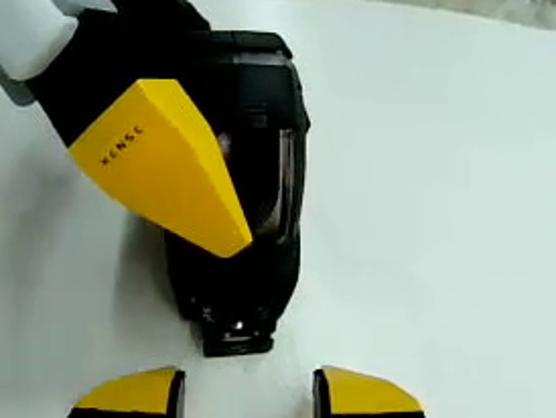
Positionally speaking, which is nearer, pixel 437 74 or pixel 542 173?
pixel 542 173

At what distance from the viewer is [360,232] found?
0.647 ft

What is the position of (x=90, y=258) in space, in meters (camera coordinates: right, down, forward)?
(-0.080, 0.023, 0.172)

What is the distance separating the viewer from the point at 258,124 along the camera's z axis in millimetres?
117

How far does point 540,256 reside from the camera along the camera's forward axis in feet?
0.632

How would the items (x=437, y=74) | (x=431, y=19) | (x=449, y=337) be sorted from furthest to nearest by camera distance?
(x=431, y=19), (x=437, y=74), (x=449, y=337)

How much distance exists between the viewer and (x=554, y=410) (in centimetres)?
13.3

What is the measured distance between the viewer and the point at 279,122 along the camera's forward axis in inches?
4.66

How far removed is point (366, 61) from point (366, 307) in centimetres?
23.6

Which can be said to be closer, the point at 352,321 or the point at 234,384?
the point at 234,384

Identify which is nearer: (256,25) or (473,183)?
(473,183)

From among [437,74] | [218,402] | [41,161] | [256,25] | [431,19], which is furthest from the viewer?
[431,19]

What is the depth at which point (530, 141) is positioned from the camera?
272 mm

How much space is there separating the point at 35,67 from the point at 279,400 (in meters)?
0.125

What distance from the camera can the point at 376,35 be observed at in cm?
38.5

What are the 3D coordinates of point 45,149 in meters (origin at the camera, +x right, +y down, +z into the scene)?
(-0.135, -0.032, 0.223)

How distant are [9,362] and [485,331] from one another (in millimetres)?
188

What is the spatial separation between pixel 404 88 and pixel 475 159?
3.50 inches

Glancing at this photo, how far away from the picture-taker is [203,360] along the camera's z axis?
0.146m

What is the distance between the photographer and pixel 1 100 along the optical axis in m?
0.258

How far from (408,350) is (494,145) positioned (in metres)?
0.172

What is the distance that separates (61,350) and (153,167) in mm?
90

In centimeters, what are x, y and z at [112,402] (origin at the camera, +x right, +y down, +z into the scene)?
(-3.6, 4.5, 8.6)
